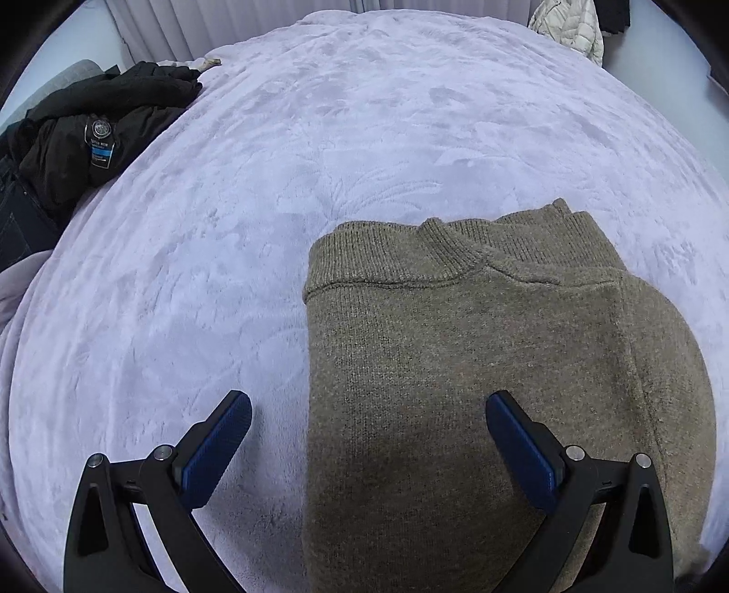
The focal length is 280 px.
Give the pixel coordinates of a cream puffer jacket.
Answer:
[569,23]

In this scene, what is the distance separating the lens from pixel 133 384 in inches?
5.19

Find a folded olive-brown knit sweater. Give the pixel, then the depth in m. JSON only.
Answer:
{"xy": [479, 365], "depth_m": 0.109}

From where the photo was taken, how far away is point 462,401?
0.104 meters

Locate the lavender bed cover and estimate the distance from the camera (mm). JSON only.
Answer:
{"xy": [227, 273], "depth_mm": 154}

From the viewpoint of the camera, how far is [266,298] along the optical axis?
14.4cm

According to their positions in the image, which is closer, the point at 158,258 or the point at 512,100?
the point at 158,258

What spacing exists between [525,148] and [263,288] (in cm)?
22.0

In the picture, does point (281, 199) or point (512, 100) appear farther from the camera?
point (512, 100)

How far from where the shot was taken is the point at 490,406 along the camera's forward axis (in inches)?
3.93

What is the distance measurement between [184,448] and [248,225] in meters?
0.143

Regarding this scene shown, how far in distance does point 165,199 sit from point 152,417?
0.649ft

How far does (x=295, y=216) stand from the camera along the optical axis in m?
0.165

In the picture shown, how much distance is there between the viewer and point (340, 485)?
9.2 cm

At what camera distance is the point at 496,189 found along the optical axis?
16.0cm

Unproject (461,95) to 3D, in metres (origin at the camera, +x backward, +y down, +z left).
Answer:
(-0.215, -0.221, -0.097)

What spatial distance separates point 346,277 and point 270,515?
0.115m

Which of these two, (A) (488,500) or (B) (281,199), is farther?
(B) (281,199)

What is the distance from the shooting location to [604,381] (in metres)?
0.093

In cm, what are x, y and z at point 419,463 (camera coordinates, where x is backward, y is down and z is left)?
(-9.5, 5.8, -2.0)
